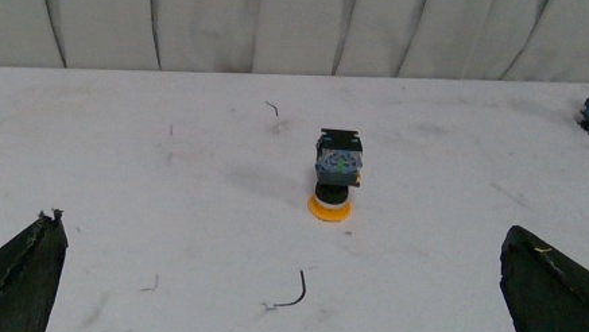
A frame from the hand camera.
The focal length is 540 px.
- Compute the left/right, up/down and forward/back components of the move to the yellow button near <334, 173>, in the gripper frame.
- 3.2 in right, 8.0 in down, 11.2 in forward.
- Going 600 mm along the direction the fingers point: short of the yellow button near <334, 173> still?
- No.
